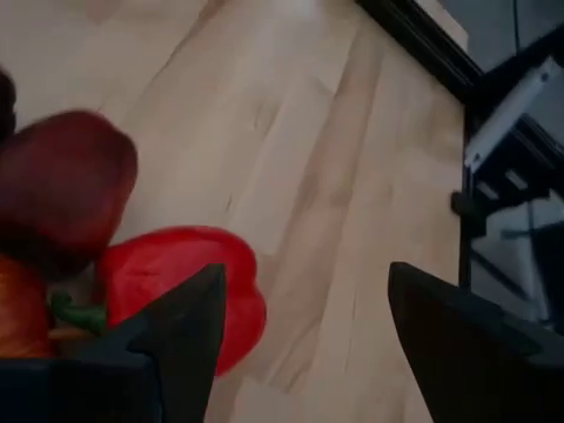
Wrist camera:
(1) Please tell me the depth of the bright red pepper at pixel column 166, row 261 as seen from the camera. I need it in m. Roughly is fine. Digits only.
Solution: 0.16
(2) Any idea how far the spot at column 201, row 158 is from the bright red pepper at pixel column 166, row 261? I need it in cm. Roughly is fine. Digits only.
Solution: 12
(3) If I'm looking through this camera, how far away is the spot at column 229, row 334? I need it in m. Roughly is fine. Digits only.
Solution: 0.17
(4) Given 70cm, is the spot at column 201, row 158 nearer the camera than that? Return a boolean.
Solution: True
